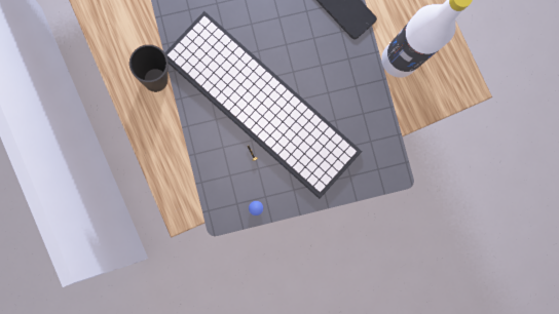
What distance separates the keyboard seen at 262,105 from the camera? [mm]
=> Maybe 1125 millimetres.
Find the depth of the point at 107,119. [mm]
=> About 1829 millimetres.
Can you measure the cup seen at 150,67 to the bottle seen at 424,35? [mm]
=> Just about 525 millimetres.
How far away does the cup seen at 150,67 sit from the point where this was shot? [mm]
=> It's about 1111 millimetres away.
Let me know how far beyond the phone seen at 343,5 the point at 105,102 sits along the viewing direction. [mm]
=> Roughly 655 millimetres.
